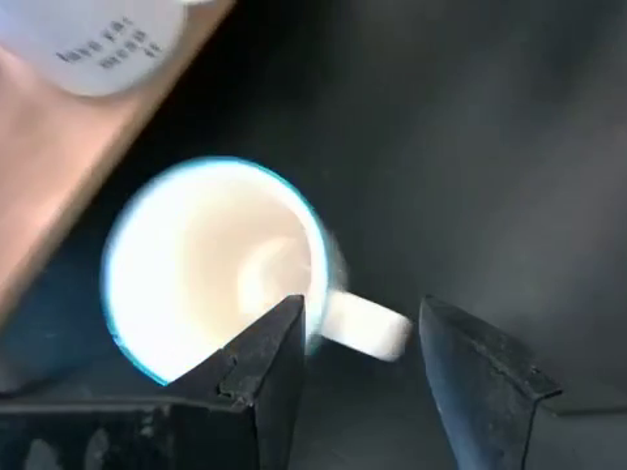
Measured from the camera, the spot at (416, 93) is 25.5 cm away.
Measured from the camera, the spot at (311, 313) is 14.3 cm away.
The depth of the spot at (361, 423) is 23.0 cm.
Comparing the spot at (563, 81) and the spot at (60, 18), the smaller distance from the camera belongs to the spot at (60, 18).
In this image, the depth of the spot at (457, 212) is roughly 23.7 cm.
